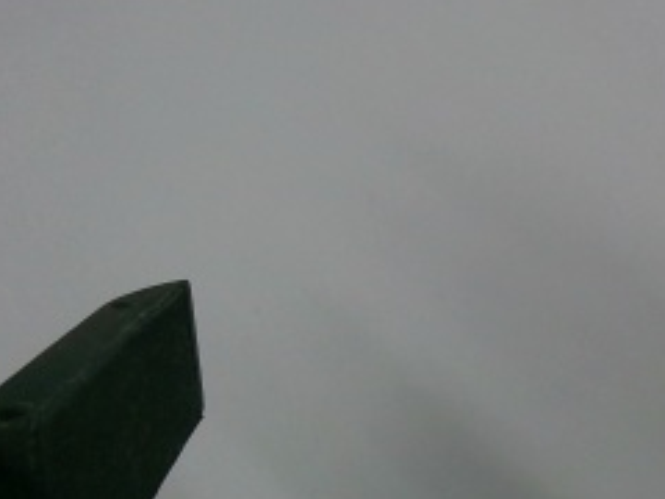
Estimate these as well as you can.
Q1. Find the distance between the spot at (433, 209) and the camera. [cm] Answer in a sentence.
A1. From the viewpoint of this photo, the spot at (433, 209) is 18.6 centimetres away.

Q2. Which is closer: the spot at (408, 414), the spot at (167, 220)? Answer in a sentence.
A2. Of the spot at (408, 414) and the spot at (167, 220), the shallower in depth is the spot at (408, 414).

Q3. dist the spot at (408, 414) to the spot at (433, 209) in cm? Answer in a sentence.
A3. The spot at (408, 414) and the spot at (433, 209) are 6.7 centimetres apart.

